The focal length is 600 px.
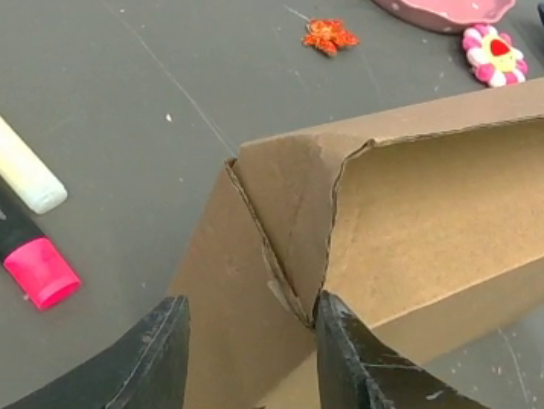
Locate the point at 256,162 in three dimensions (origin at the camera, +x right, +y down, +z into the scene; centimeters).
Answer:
(-0.5, -1.2, 17.2)

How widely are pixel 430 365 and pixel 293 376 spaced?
8.62 inches

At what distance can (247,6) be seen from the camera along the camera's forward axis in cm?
50.6

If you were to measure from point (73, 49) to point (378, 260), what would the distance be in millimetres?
321

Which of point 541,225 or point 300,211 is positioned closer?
point 300,211

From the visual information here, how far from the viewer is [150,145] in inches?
15.44

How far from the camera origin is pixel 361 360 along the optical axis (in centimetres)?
9.8

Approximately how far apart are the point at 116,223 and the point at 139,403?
27.9 cm

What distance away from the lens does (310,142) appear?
15.2 cm

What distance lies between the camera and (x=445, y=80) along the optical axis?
540 millimetres

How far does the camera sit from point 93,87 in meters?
0.404

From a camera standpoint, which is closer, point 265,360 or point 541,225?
point 265,360

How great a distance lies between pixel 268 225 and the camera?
0.169 meters

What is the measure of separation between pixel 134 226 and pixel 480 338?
236 millimetres

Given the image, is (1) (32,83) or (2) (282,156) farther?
(1) (32,83)

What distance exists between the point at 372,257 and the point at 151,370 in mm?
95

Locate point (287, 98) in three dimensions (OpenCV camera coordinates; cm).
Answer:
(1.1, -8.1, 46.1)

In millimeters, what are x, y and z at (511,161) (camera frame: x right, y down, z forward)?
(86, -16, 219)

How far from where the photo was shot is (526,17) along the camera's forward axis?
2.142ft

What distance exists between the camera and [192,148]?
0.403 meters

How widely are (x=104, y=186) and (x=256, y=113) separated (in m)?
0.132

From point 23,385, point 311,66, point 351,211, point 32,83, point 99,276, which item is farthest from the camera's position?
point 311,66

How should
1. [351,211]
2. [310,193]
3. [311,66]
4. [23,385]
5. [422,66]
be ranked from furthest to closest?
[422,66]
[311,66]
[23,385]
[351,211]
[310,193]
